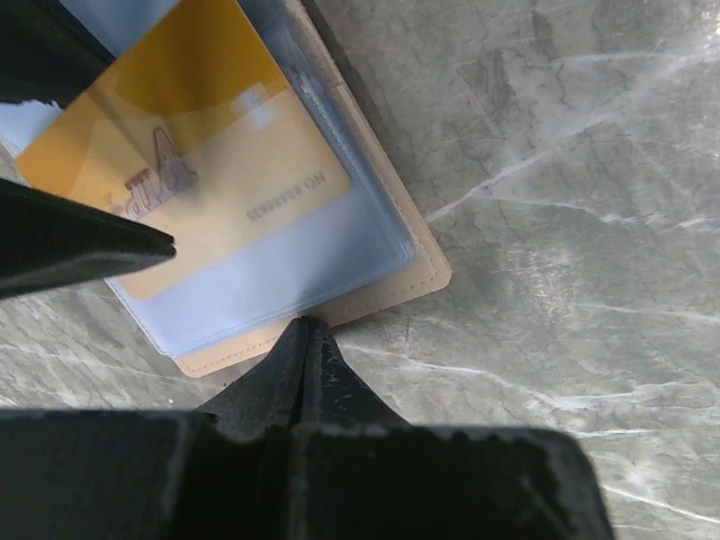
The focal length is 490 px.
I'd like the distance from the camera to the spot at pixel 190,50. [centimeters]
11 cm
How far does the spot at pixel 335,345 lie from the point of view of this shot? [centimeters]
12 cm
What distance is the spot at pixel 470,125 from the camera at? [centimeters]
11 cm
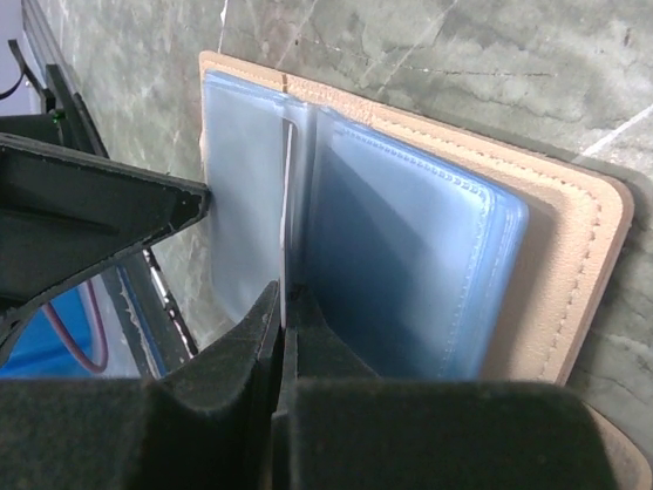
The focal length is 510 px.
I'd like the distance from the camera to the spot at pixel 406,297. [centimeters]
12 cm
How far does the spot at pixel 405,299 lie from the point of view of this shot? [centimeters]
12 cm
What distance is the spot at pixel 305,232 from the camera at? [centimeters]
16 cm
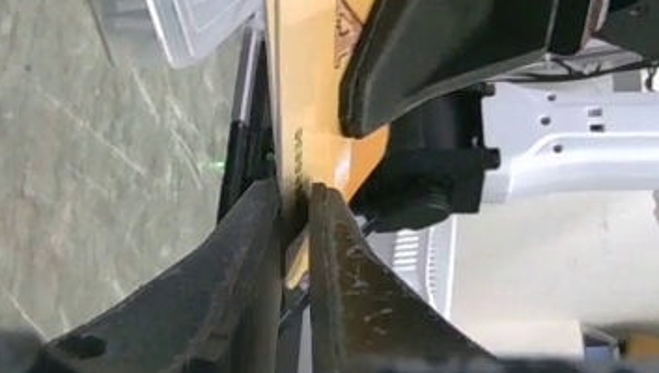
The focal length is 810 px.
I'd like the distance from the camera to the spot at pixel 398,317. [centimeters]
9 cm
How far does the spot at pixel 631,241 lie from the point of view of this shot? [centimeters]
188 cm
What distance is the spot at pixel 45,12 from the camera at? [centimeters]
34 cm
